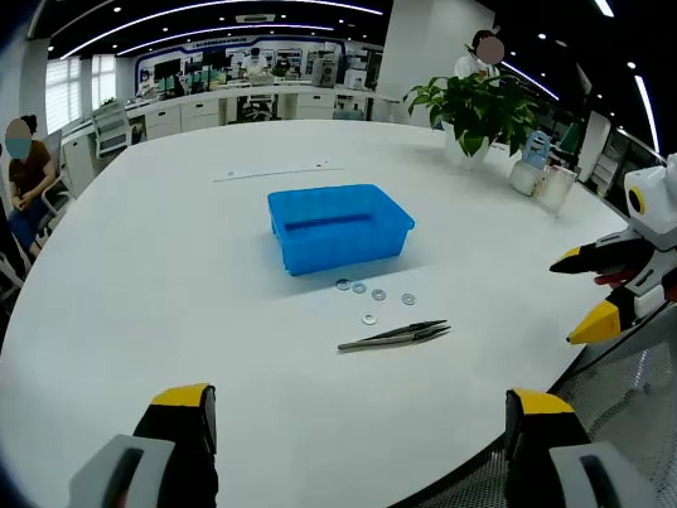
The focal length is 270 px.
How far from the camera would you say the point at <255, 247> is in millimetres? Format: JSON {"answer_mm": 346}
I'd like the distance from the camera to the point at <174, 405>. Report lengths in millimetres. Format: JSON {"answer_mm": 73}
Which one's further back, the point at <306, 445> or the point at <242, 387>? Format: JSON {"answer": "point at <242, 387>"}
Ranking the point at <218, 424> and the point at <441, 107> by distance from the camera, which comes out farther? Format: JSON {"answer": "point at <441, 107>"}
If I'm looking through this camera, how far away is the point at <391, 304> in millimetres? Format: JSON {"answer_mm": 287}
